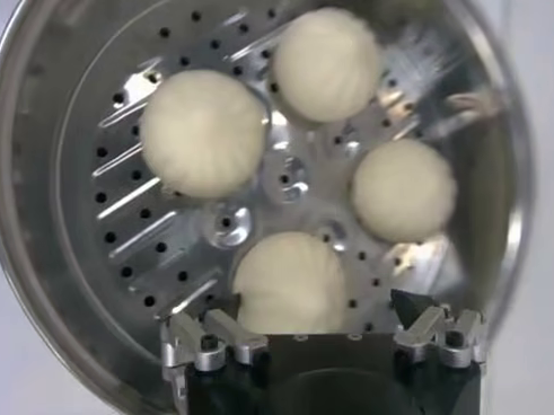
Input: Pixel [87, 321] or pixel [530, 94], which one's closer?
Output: pixel [87, 321]
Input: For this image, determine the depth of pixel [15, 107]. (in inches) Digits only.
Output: 6.7
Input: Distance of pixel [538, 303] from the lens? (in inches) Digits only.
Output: 16.2
